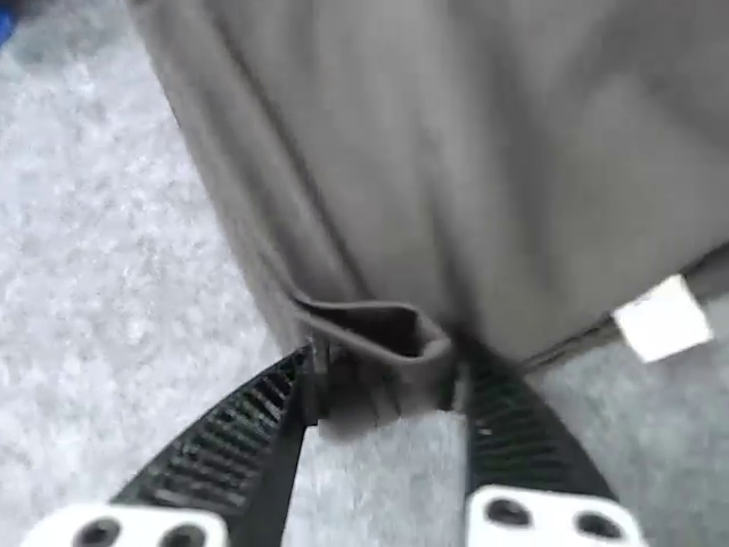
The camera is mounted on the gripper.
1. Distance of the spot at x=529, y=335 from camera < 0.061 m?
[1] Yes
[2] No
2
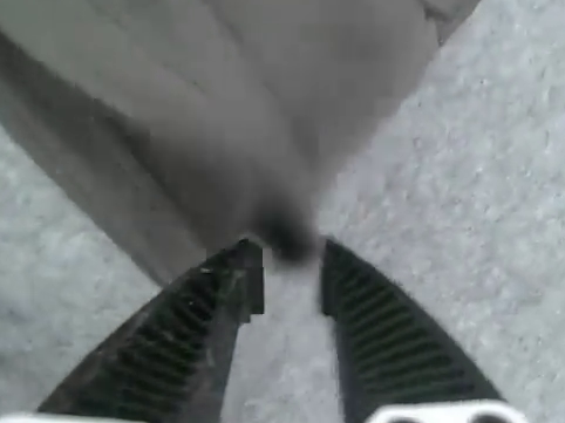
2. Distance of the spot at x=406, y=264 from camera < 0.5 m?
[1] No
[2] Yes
2
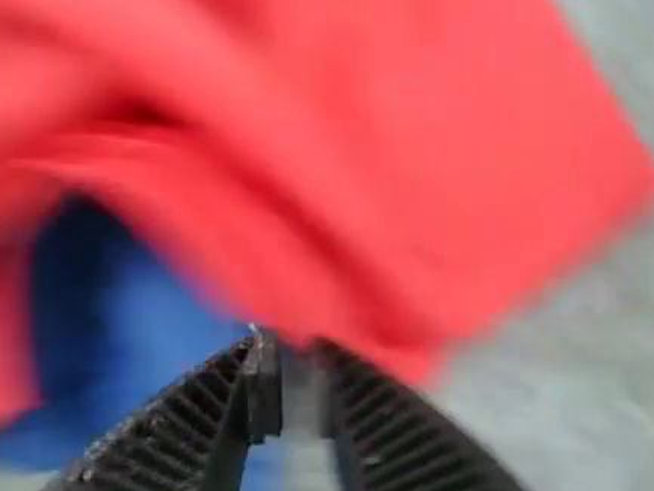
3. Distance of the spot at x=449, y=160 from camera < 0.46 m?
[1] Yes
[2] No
1
